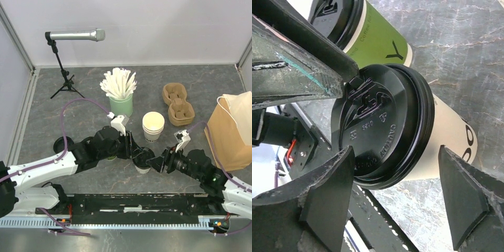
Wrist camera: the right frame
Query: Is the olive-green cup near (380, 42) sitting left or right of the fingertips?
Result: left
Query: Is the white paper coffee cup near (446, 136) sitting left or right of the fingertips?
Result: right
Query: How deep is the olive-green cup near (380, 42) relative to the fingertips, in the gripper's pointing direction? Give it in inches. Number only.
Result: 6.1
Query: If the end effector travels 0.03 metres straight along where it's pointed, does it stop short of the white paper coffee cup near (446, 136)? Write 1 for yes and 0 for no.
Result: 0
